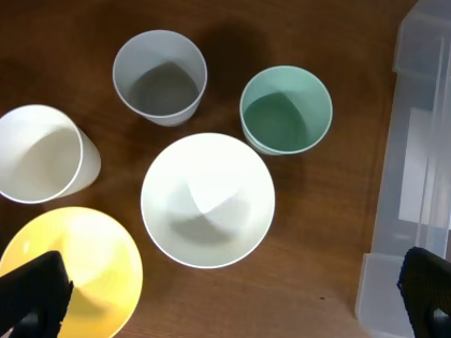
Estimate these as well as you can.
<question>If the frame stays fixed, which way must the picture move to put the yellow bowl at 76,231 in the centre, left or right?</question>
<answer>right</answer>
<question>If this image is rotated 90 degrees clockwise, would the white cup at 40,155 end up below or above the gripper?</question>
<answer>above</answer>
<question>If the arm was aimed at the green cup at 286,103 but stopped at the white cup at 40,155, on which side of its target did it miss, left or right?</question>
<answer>left</answer>
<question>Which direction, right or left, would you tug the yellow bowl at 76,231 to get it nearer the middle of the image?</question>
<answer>right</answer>
